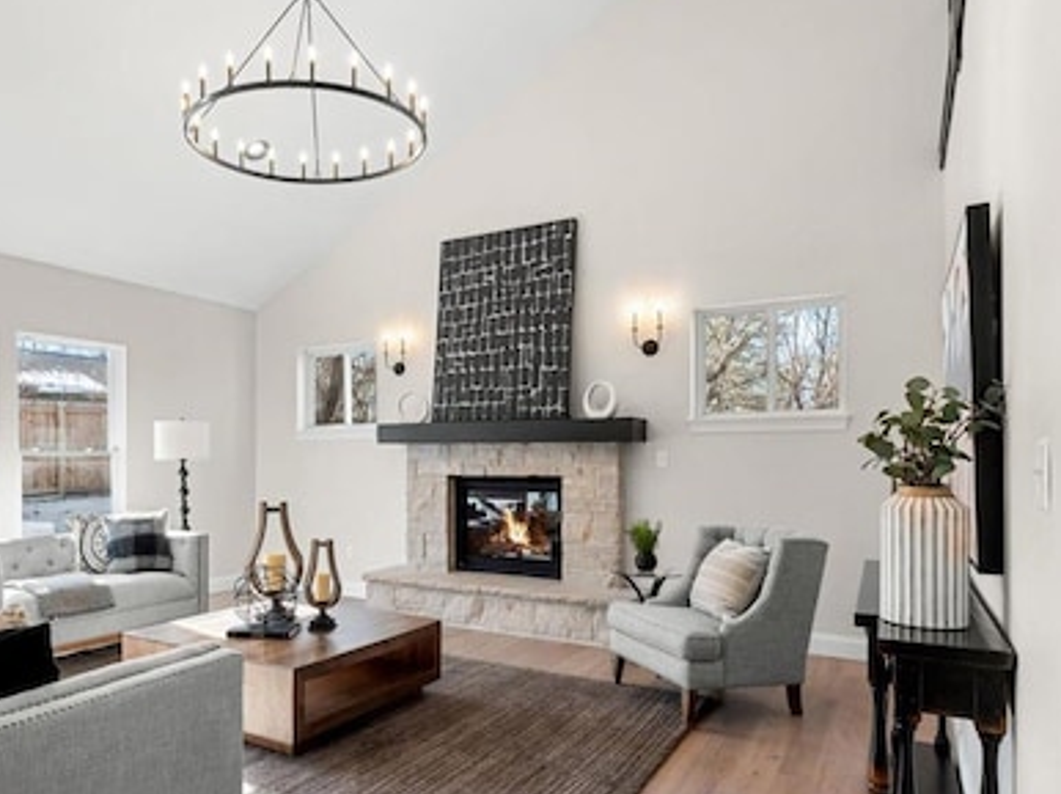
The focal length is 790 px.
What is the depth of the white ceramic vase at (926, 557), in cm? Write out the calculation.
Edges: (925, 486), (925, 630)
True size ≈ 36.1 cm
Size in the image = 630 − 486 = 144 px
Distance = focal length × true size / size in the image = 790 × 36.1 / 144 = 198.0 cm
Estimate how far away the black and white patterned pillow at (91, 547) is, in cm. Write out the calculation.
Edges: (87, 516), (92, 573)
True size ≈ 38.3 cm
Size in the image = √((92 − 87)² + (573 − 516)²) = 57 px
Distance = focal length × true size / size in the image = 790 × 38.3 / 57 = 530.8 cm
